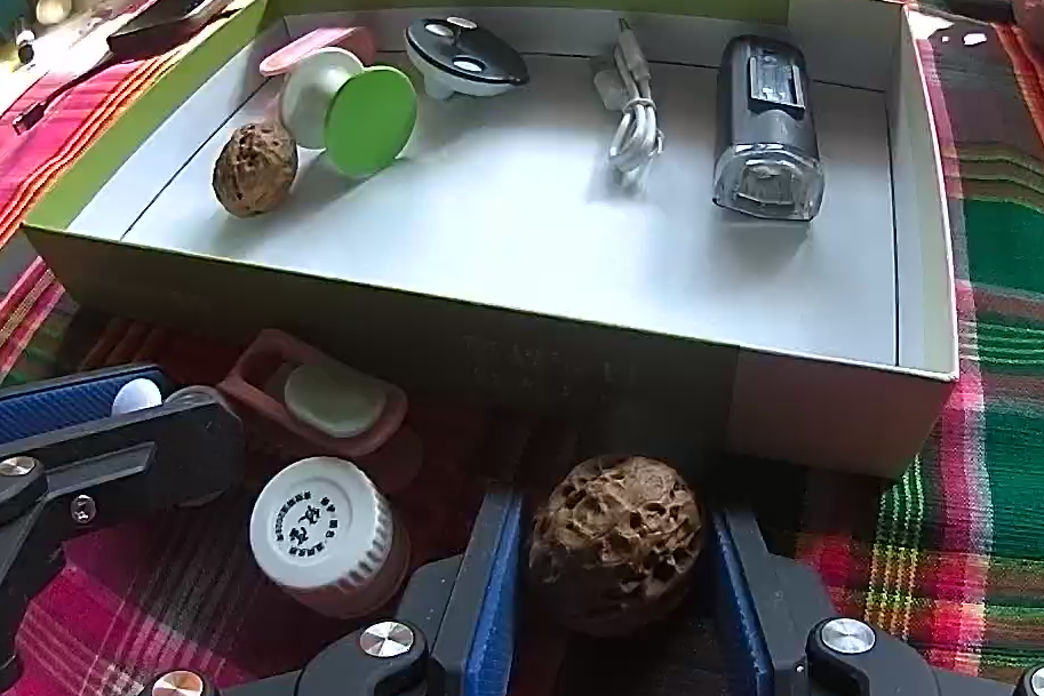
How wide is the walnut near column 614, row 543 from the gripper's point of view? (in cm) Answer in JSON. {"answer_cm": 2.7}
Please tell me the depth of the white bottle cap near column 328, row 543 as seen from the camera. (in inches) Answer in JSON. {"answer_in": 4.4}
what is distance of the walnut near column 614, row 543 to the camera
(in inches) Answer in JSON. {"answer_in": 4.0}
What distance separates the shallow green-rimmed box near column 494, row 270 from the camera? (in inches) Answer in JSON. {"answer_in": 6.9}
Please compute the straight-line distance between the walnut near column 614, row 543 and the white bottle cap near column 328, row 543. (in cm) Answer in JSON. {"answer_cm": 5.1}
